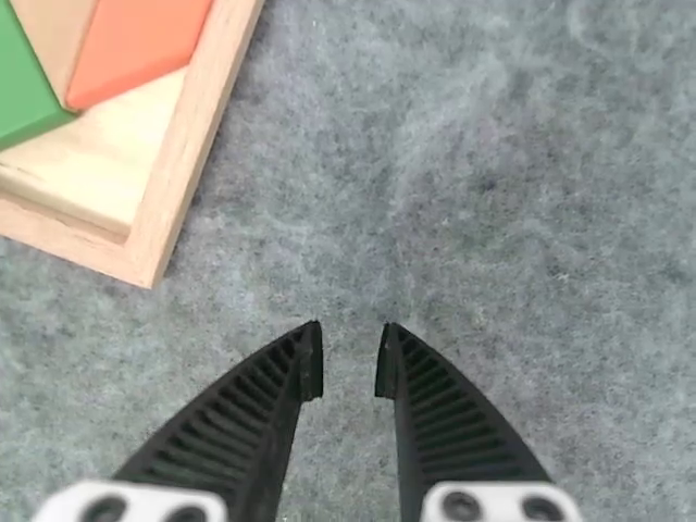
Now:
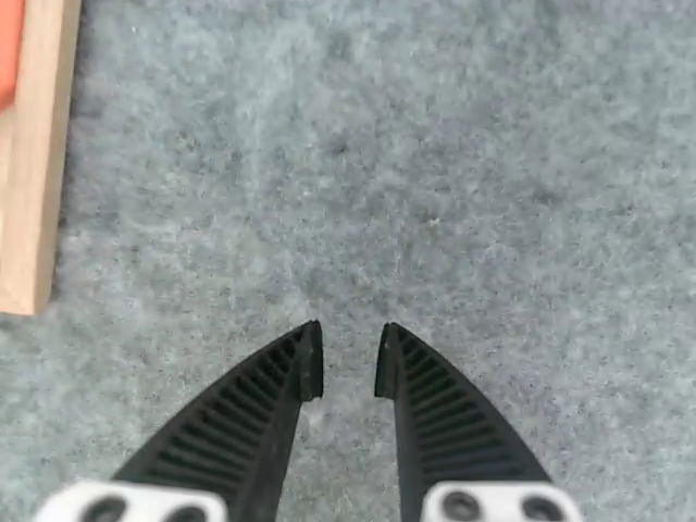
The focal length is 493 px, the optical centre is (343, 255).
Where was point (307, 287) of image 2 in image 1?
[424, 316]
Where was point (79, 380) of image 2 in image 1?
[176, 362]
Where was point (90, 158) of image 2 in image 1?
[241, 142]
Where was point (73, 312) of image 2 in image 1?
[183, 292]
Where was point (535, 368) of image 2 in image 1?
[625, 442]
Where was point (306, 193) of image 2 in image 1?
[444, 222]
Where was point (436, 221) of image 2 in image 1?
[565, 277]
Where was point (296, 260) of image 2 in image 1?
[418, 286]
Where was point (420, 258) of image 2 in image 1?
[540, 311]
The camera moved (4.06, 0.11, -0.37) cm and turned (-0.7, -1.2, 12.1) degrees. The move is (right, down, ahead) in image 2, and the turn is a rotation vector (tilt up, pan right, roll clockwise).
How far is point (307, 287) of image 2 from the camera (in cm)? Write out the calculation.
Same point in image 1: (424, 316)
Lens distortion: small
With the camera's turn undone = (424, 316) rotated by (0.7, 1.2, -12.1) degrees = (445, 291)
Parallax in x = 445 − 307 = 138 px
Pixels from centre = 445 − 343 = 102 px
Depth = (focal length × move right − pixels from centre × move ahead) ÷ parallax = (493 × 4.06 − 102 × (-0.37)) ÷ 138 = (2001.58 − (-37.74)) ÷ 138 = 2039.32 ÷ 138 = 14.8 cm
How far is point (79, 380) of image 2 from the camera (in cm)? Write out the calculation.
Same point in image 1: (176, 362)
Lens distortion: small
With the camera's turn undone = (176, 362) rotated by (0.7, 1.2, -12.1) degrees = (213, 386)
Parallax in x = 213 − 79 = 134 px
Pixels from centre = 213 − 343 = -130 px
Depth = (focal length × move right − pixels from centre × move ahead) ÷ parallax = (493 × 4.06 − (-130) × (-0.37)) ÷ 134 = (2001.58 − 48.1) ÷ 134 = 1953.48 ÷ 134 = 14.6 cm
